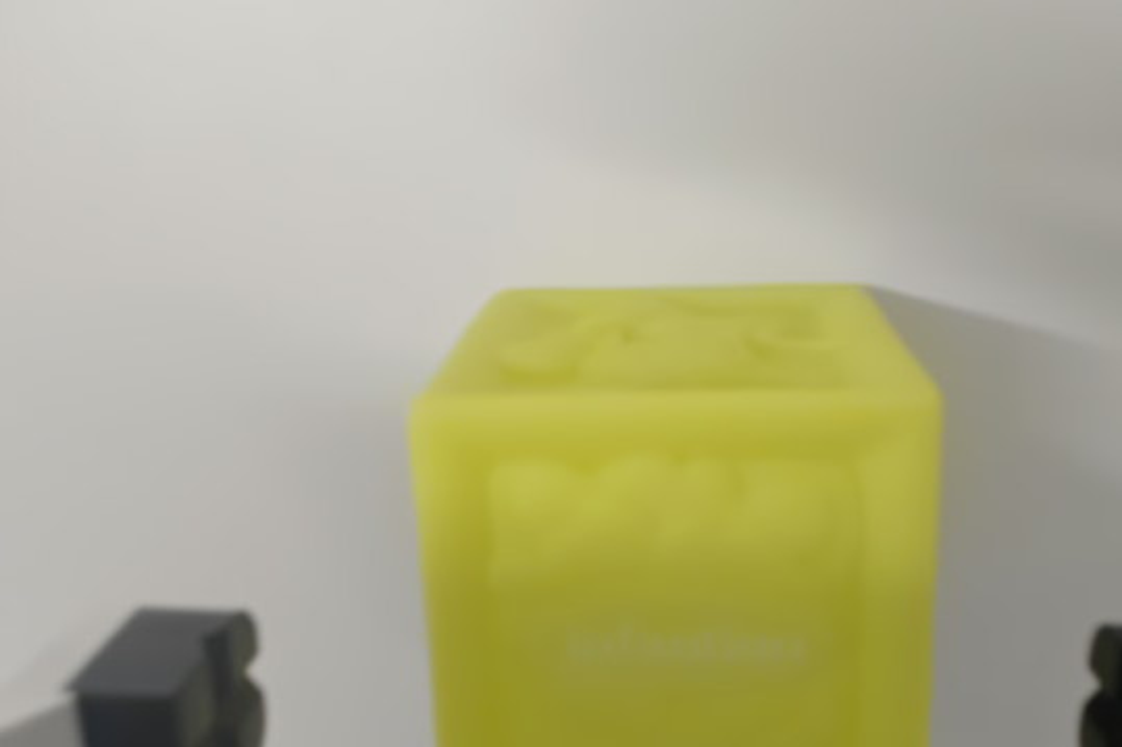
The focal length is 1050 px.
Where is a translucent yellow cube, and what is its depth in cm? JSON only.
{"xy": [677, 485], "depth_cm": 10.7}
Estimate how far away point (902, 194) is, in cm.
15.0
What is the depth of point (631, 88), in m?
0.15
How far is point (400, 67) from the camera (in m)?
0.15
